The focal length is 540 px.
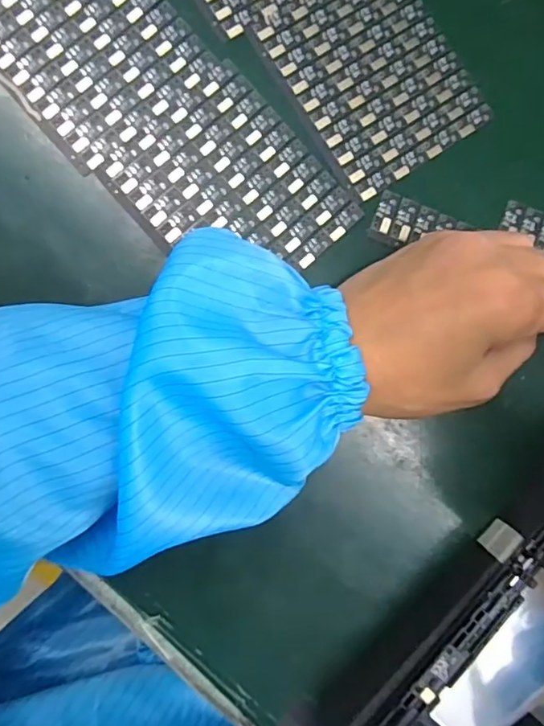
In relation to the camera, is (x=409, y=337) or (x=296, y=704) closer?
(x=409, y=337)

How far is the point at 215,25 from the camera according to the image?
0.249 m

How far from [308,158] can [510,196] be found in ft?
0.347

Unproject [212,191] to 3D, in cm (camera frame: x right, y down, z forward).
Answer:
(-2.9, -8.3, 25.2)

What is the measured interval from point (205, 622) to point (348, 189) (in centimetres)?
21.9

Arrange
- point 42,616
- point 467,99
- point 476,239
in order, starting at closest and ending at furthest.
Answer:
point 476,239 < point 467,99 < point 42,616

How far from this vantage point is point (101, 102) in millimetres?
244

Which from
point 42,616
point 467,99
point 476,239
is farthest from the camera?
point 42,616

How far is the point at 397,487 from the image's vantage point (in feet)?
0.882

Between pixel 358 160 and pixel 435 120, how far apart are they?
45 millimetres

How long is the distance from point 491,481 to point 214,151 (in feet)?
0.693

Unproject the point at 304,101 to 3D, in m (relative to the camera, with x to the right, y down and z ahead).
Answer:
(0.016, -0.128, 0.255)

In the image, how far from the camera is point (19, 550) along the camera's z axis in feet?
0.661

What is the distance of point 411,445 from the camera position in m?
0.269

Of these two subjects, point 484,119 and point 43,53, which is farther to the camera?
point 484,119

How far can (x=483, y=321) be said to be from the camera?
0.200m

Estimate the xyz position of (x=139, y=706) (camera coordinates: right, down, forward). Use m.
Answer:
(-0.062, 0.160, 0.259)

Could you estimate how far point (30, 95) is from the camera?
24.0cm

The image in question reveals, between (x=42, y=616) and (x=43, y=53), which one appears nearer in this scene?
(x=43, y=53)

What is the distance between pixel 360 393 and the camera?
0.697 ft

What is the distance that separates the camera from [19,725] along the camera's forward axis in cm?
22.6

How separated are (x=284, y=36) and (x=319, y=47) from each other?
18 millimetres

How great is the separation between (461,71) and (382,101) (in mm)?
44
